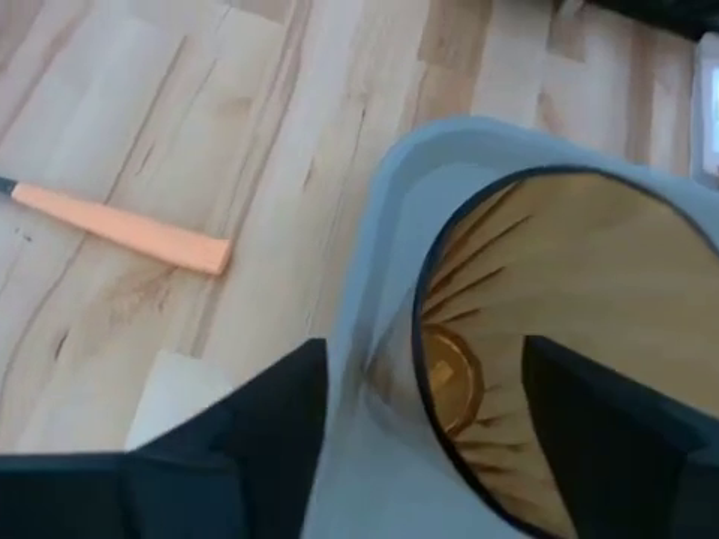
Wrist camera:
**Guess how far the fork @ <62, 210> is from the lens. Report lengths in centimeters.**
25.4 cm.

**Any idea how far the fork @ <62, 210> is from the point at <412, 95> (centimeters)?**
21.3 cm.

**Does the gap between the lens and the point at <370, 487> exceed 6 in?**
Yes.

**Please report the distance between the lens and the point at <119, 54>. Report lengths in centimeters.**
29.1 cm.

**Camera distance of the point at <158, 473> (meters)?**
0.041 m.

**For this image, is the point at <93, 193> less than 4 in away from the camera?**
No.

